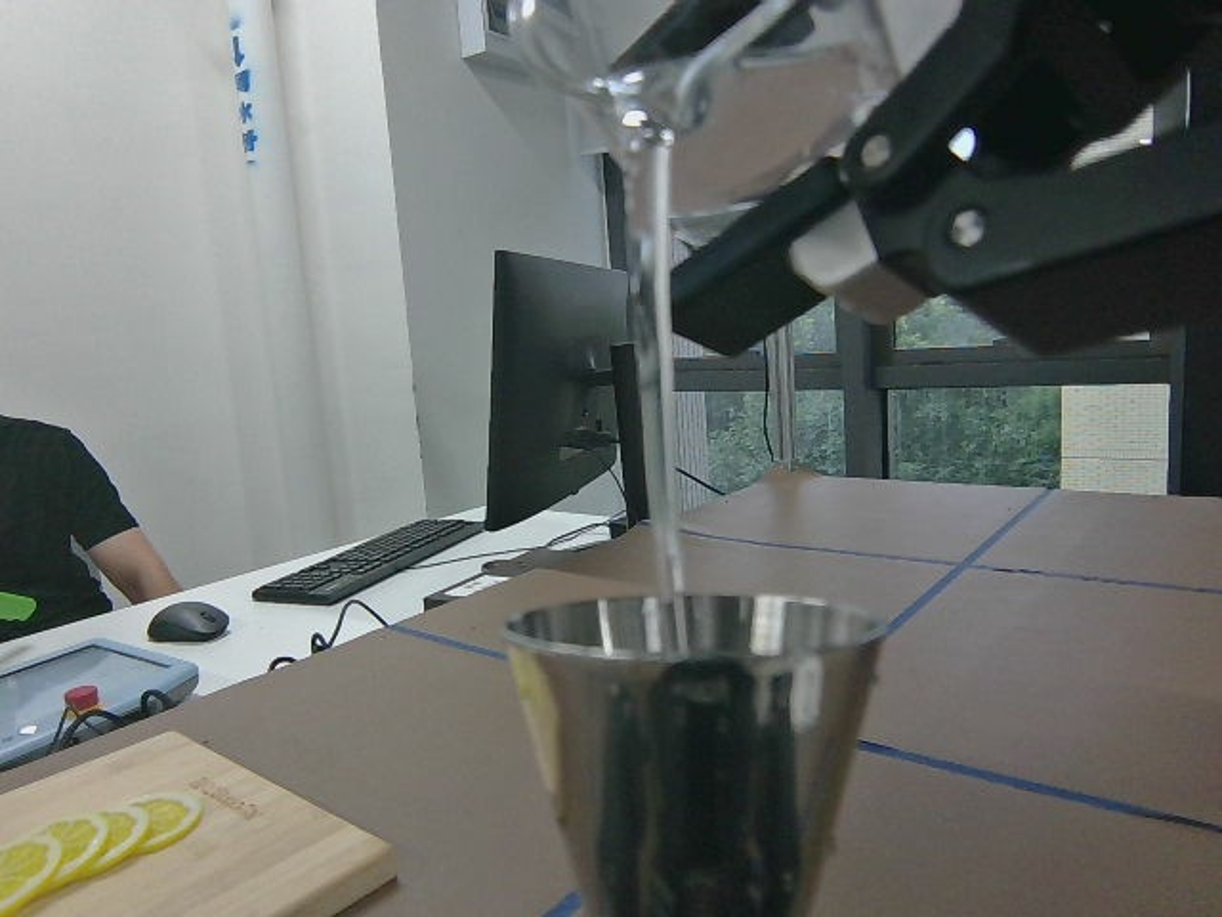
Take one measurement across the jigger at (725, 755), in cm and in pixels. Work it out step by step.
Physical size ~ 7.4 cm
Edges: (537, 755), (852, 755)
Size in pixels = 852 - 537 = 315 px
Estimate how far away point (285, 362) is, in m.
2.53
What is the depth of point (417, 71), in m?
2.44
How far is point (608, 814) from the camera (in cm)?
19.5
